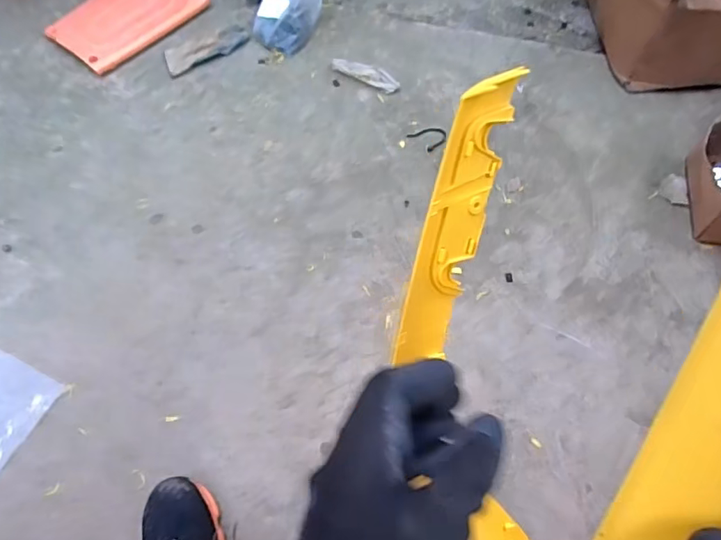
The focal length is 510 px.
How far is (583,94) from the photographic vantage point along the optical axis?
103.4cm

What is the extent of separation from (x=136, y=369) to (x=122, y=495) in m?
0.187

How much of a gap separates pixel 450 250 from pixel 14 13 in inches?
54.28

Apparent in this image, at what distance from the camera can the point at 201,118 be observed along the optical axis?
109.2cm

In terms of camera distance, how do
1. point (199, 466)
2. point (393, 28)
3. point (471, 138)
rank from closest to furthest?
1. point (471, 138)
2. point (199, 466)
3. point (393, 28)

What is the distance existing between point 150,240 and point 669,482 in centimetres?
91.5

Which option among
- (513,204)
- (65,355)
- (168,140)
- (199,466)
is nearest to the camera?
(199,466)

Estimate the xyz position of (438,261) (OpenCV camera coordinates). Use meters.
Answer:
(0.069, -0.007, 0.450)

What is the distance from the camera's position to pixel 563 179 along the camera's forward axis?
956mm

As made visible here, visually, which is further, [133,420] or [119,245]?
[119,245]

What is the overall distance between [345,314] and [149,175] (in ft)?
1.689

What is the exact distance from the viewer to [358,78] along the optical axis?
3.665 feet

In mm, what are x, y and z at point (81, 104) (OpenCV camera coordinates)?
(-634, -377, 1151)

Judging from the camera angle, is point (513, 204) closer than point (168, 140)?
Yes

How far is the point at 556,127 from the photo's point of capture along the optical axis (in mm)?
1010

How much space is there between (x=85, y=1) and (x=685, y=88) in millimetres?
1446

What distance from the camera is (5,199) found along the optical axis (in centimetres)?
101.0

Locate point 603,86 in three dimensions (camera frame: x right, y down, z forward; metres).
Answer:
(0.502, -0.378, 1.048)

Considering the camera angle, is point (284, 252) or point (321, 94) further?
point (321, 94)

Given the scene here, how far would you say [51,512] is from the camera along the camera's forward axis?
712 mm

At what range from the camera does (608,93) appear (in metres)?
1.048

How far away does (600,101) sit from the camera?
103.2 cm

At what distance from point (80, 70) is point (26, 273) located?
1.788 feet
